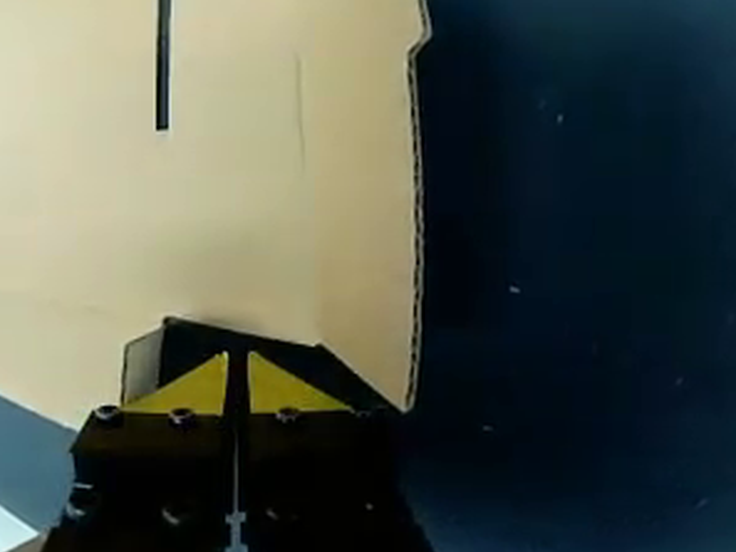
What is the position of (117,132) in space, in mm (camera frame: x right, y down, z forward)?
(-65, -37, 122)

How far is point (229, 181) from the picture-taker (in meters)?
0.113

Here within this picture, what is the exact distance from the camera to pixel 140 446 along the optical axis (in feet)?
0.236

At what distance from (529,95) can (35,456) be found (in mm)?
192

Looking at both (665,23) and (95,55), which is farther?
(95,55)

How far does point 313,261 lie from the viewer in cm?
10.8

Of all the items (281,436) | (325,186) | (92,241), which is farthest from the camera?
(92,241)

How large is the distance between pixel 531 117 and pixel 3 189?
159 mm

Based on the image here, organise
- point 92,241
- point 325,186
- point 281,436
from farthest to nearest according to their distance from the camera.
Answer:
point 92,241
point 325,186
point 281,436

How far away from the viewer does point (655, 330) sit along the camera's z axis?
0.300ft

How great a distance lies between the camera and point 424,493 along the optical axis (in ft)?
0.366

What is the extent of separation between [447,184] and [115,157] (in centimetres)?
8.6

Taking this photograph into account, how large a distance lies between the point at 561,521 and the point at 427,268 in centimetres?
6.6

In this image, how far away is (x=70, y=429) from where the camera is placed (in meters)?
0.147

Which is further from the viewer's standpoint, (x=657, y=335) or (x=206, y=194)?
(x=206, y=194)

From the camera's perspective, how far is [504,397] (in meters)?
0.102

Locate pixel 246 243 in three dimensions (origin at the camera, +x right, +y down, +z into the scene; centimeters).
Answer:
(-2.7, -0.7, 11.4)

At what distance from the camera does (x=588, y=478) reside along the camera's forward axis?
10.0 cm

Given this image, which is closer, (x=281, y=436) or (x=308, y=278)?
(x=281, y=436)

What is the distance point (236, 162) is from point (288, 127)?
0.015 metres

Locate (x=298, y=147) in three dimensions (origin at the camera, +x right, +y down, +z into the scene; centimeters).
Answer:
(-1.4, -2.7, 10.7)

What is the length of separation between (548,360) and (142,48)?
4.77 inches

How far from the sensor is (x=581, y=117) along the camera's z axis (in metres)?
0.089
